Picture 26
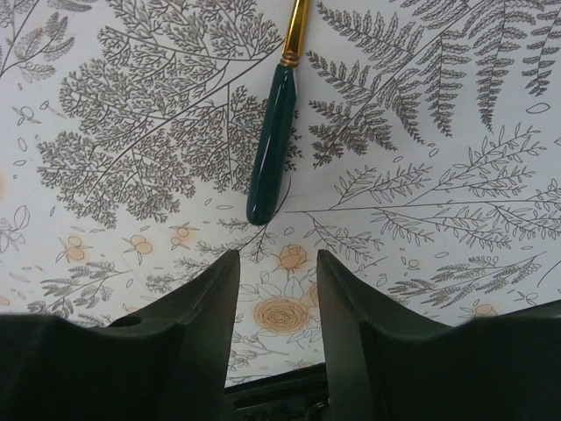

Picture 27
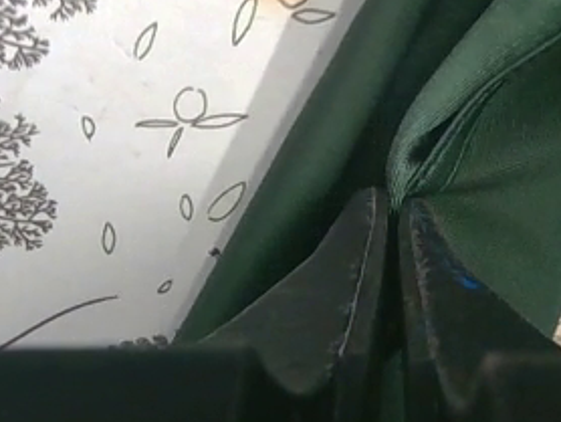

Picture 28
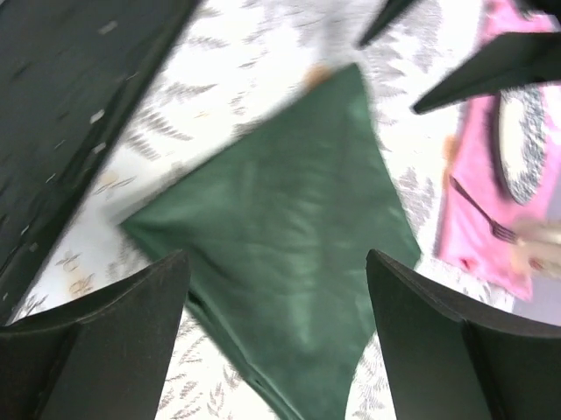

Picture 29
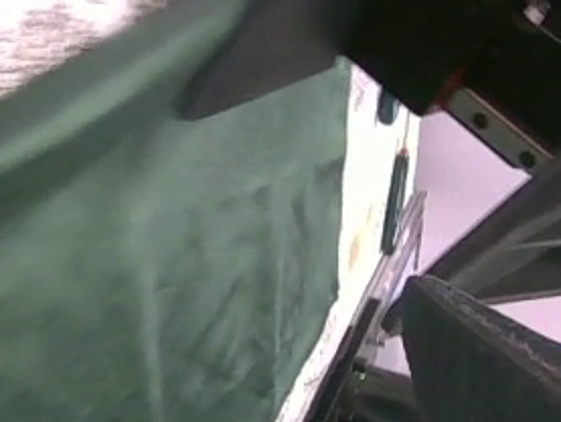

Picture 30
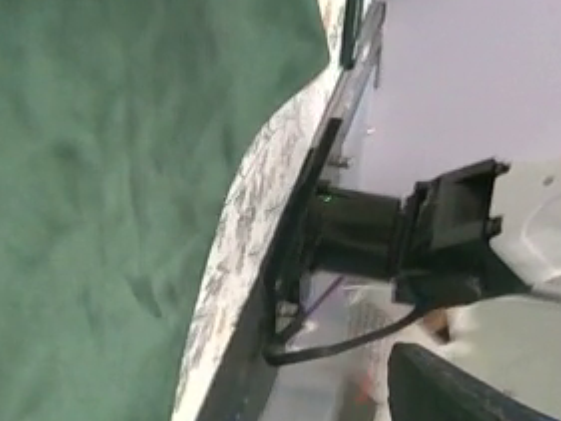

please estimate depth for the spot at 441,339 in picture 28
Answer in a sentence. The camera sees the spot at 441,339 in picture 28 at a depth of 80 millimetres.
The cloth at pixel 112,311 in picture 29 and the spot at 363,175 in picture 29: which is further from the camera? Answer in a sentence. When the cloth at pixel 112,311 in picture 29 and the spot at 363,175 in picture 29 are compared by camera distance, the farther is the spot at 363,175 in picture 29.
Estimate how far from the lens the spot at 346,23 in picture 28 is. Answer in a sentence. The spot at 346,23 in picture 28 has a depth from the camera of 312 millimetres.
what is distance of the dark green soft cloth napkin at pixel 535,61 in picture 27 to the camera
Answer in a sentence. The distance between the camera and the dark green soft cloth napkin at pixel 535,61 in picture 27 comes out to 152 millimetres.
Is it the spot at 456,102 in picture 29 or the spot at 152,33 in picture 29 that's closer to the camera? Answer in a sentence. Looking at the spot at 456,102 in picture 29 and the spot at 152,33 in picture 29, the camera sits closer to the spot at 152,33 in picture 29.
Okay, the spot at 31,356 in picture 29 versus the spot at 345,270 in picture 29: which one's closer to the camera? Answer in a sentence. Of the spot at 31,356 in picture 29 and the spot at 345,270 in picture 29, the one in front from the camera's view is the spot at 31,356 in picture 29.
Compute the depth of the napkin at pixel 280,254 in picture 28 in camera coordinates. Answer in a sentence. The napkin at pixel 280,254 in picture 28 appears at a camera distance of 276 millimetres.
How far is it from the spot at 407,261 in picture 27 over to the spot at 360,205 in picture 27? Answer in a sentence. A straight line from the spot at 407,261 in picture 27 to the spot at 360,205 in picture 27 would be 27 millimetres long.
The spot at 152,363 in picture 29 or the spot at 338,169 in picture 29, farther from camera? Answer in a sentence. Of the spot at 152,363 in picture 29 and the spot at 338,169 in picture 29, the one with the larger depth is the spot at 338,169 in picture 29.
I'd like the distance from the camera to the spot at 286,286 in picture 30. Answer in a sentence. Measured from the camera, the spot at 286,286 in picture 30 is 505 millimetres away.
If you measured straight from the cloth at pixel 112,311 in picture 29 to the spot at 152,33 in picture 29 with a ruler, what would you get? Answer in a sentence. The segment joining the cloth at pixel 112,311 in picture 29 and the spot at 152,33 in picture 29 has a length of 79 millimetres.
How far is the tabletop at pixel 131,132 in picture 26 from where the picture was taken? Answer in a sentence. In camera coordinates, the tabletop at pixel 131,132 in picture 26 has a depth of 170 millimetres.
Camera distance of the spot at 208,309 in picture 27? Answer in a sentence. The camera is separated from the spot at 208,309 in picture 27 by 152 millimetres.
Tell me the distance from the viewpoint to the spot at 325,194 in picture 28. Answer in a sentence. The spot at 325,194 in picture 28 has a depth from the camera of 302 millimetres.
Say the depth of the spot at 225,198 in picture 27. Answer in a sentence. The spot at 225,198 in picture 27 appears at a camera distance of 164 millimetres.
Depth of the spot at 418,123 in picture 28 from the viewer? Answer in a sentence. The spot at 418,123 in picture 28 has a depth from the camera of 394 millimetres.
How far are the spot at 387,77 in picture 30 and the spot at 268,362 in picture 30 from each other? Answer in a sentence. distance from the spot at 387,77 in picture 30 to the spot at 268,362 in picture 30 is roughly 412 millimetres
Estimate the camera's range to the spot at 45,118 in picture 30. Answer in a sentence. Seen from the camera, the spot at 45,118 in picture 30 lies at a depth of 186 millimetres.
